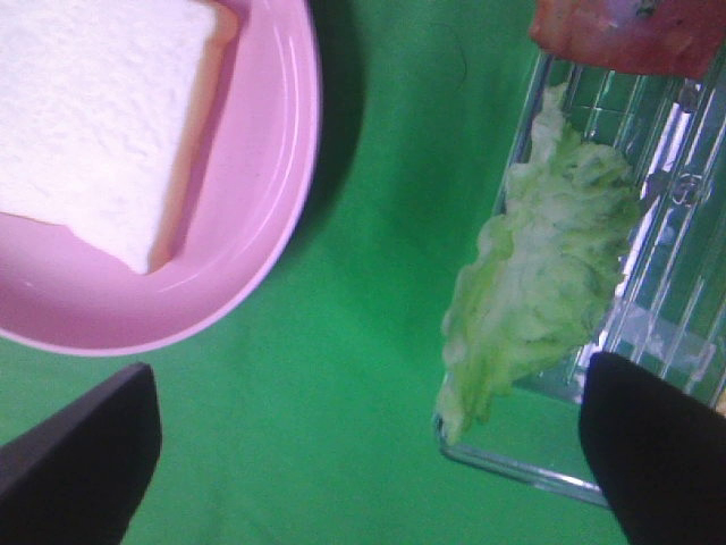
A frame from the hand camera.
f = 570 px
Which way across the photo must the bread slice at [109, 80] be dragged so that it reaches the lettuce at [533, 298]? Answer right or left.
right
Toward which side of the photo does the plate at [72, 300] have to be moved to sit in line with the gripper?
right
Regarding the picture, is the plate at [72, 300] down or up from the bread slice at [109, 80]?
down
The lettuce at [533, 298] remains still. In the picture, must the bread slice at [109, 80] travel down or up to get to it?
down
